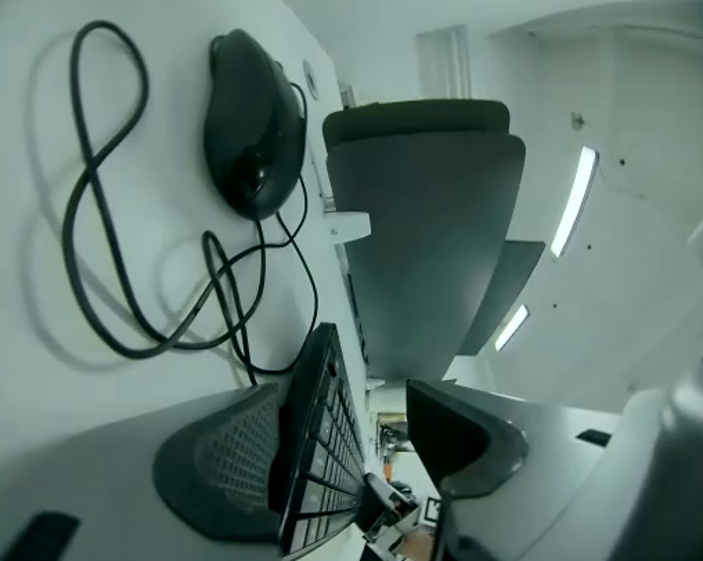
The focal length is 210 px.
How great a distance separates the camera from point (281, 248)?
0.472 feet

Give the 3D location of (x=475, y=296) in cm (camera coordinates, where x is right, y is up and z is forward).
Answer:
(22.3, -2.8, 34.7)

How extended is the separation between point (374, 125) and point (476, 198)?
14.8cm

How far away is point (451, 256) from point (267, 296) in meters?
0.265

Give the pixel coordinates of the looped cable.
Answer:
[105,254]

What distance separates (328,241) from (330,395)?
0.648 ft

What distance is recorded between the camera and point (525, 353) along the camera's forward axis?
3265 millimetres

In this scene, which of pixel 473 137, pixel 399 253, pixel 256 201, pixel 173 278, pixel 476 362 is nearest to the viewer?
pixel 173 278

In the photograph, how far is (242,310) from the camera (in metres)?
0.097

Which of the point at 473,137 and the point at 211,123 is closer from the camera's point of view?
the point at 211,123

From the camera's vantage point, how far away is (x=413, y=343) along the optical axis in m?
0.476

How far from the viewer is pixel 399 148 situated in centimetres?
19.9

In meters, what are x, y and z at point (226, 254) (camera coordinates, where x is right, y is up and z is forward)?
(-0.059, 0.012, 0.089)

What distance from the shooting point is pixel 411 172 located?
0.215 metres

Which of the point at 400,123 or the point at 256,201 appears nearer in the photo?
the point at 256,201

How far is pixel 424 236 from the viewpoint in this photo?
0.273 meters

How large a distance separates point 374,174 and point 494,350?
5.493m

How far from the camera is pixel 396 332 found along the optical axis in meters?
0.444
